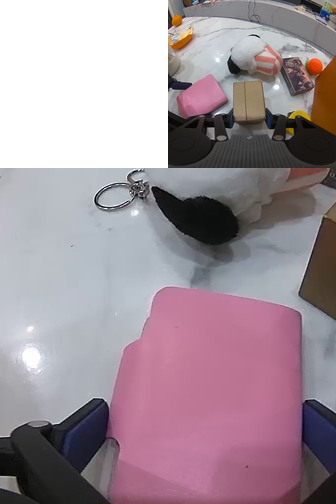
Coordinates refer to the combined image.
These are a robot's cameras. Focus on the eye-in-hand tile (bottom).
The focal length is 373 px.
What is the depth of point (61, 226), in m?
0.223
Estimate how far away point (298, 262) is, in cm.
21.0
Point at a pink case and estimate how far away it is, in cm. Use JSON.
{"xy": [211, 399], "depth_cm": 13.4}
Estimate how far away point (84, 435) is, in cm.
11.2
